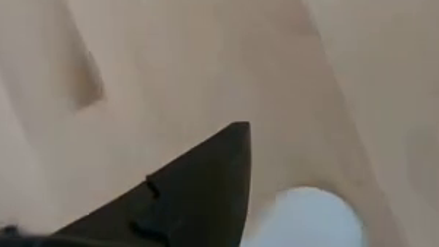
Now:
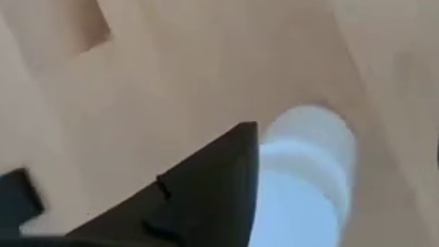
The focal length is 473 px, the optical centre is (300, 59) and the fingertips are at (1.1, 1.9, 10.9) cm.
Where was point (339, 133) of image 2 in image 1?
[343, 220]
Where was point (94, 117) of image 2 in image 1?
[87, 178]
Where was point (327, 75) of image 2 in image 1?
[329, 152]
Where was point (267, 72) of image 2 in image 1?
[264, 145]
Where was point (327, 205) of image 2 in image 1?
out of view
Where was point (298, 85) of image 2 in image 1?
[297, 161]
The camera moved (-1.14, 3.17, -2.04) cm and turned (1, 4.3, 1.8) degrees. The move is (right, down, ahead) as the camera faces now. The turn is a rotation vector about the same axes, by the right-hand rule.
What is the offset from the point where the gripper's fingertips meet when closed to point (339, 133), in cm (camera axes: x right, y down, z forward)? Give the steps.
In image 1: (343, 220)
Lens distortion: small
With the camera's turn undone = (343, 220) rotated by (-1, -4.3, -1.8) degrees = (313, 228)
Shift in y = 228 - 133 = 95 px
Pixels from centre = 228 - 59 = 169 px
Depth = (focal length · move down - pixels from centre · move ahead) / shift = (473 · 3.17 - 169 · (-2.04)) / 95 = (1499.41 - (-344.76)) / 95 = 1844.17 / 95 = 19.4 cm
Right of the camera = (x - centre x) · depth / focal length = (339 - 300) · 19.4 / 473 = 1.6 cm
Down from the camera = (y - centre y) · depth / focal length = (133 - 59) · 19.4 / 473 = 3.0 cm
From the fingertips = (right, down, depth) - fingertips = (1.6, 3.0, 19.4) - (1.1, 1.9, 10.9) = (0.5, 1.1, 8.5) cm
Between the fingers? no
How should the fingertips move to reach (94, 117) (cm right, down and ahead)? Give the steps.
In image 1: (87, 178)
Lens distortion: small
With the camera's turn undone = (87, 178) rotated by (-1, -4.3, -1.8) degrees = (46, 199)
Shift in y = 199 - 117 = 82 px
Pixels from centre = 199 - 59 = 140 px
Depth = (focal length · move down - pixels from centre · move ahead) / shift = (473 · 3.17 - 140 · (-2.04)) / 82 = (1499.41 - (-285.6)) / 82 = 1785.01 / 82 = 21.8 cm
Right of the camera = (x - centre x) · depth / focal length = (94 - 300) · 21.8 / 473 = -9.5 cm
Down from the camera = (y - centre y) · depth / focal length = (117 - 59) · 21.8 / 473 = 2.7 cm
From the fingertips = (right, down, depth) - fingertips = (-9.5, 2.7, 21.8) - (1.1, 1.9, 10.9) = (-10.6, 0.8, 10.9) cm
Between the fingers? no
